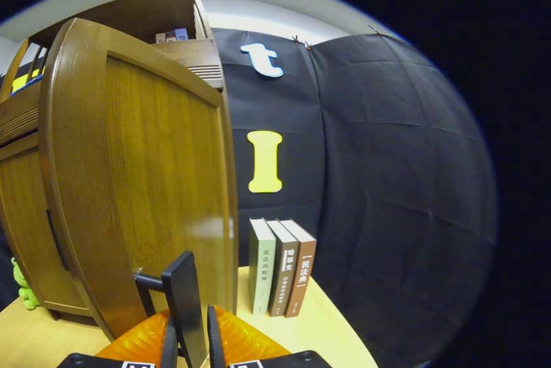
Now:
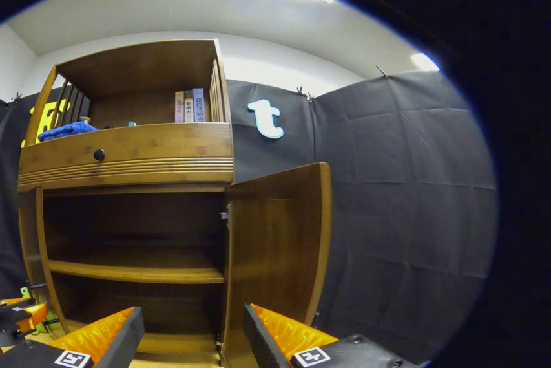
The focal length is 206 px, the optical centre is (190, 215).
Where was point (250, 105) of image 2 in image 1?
[243, 47]
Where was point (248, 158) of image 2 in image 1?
[246, 94]
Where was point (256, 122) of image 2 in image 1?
[252, 62]
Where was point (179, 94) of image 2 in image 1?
[160, 35]
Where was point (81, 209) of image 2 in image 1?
hidden
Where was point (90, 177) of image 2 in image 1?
hidden
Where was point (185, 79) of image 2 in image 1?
[167, 24]
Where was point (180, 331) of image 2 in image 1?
hidden
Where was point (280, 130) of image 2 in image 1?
[279, 70]
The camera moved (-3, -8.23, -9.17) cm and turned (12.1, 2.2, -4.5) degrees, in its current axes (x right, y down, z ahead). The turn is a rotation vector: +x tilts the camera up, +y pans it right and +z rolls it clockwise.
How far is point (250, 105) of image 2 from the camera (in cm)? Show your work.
Same point in image 1: (243, 47)
Lens distortion: too large to triangulate
Depth ≈ 94.0 cm
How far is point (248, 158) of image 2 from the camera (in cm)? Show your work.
Same point in image 1: (246, 94)
Lens distortion: too large to triangulate
Depth ≈ 96.9 cm
